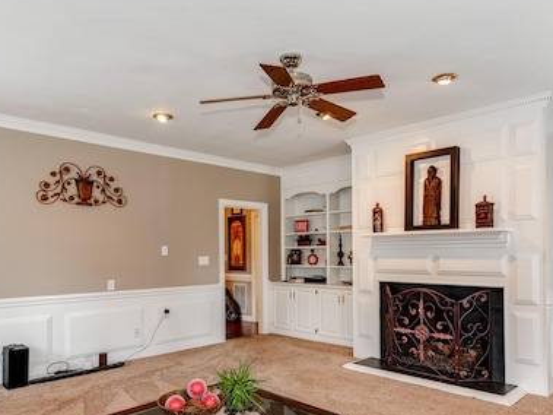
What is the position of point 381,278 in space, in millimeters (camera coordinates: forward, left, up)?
(4687, -1166, -790)

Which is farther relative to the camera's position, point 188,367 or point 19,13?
point 188,367

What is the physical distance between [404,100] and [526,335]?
2.35 meters

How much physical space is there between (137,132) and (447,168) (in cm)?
328

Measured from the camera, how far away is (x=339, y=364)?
15.4 ft

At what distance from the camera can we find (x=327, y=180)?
6.30 meters

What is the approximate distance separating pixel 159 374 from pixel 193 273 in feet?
5.21

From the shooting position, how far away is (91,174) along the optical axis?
16.5ft

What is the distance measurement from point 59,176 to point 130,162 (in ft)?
2.64

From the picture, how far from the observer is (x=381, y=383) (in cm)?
393

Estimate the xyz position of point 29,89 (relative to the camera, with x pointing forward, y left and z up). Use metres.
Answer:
(3.81, 1.96, 0.91)

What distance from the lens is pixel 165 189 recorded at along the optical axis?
5.62m

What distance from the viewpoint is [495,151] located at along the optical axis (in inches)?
157

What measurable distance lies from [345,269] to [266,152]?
1.98 meters

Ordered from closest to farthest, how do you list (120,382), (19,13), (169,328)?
(19,13)
(120,382)
(169,328)

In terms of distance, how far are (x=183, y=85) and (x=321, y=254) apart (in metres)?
3.64

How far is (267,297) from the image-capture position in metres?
6.66

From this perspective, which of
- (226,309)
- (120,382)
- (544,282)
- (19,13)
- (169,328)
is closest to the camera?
(19,13)

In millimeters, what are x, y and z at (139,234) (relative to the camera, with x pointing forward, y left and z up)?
(5341, 1613, -350)

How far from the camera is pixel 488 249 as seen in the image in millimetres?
3926

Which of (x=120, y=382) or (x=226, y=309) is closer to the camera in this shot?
(x=120, y=382)

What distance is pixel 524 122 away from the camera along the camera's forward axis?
12.5 feet
